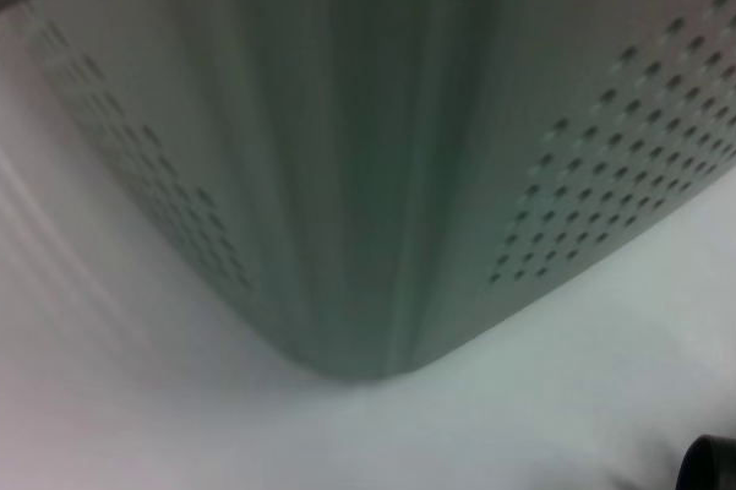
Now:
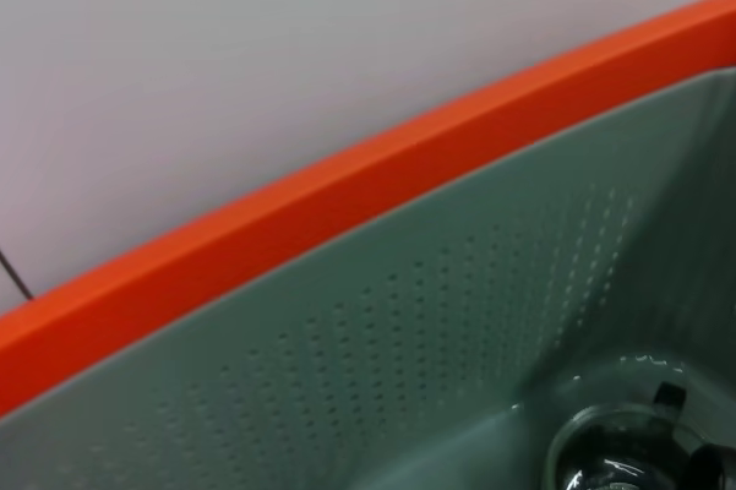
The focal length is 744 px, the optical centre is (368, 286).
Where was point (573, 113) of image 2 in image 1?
out of view
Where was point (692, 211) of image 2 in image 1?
out of view
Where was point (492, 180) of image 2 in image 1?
out of view
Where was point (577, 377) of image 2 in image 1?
out of view
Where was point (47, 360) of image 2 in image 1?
out of view
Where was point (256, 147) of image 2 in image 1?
out of view
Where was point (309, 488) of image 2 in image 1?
out of view
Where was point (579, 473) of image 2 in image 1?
out of view
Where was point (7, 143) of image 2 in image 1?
out of view
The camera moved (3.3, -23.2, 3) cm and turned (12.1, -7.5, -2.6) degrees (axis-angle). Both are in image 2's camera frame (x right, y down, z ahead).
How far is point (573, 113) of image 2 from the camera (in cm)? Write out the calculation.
In image 1: out of view, so can't triangulate
Estimated depth ≈ 23.1 cm
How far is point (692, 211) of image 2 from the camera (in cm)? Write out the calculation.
In image 1: out of view, so can't triangulate
Estimated depth ≈ 29.8 cm
